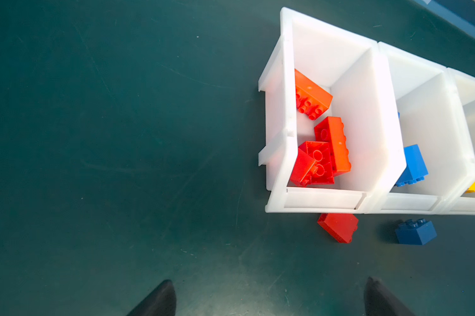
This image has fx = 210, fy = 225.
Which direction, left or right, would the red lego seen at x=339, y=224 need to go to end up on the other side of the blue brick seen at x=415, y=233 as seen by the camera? right
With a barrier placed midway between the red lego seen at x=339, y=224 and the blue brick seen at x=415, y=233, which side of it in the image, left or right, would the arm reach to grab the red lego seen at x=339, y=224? left
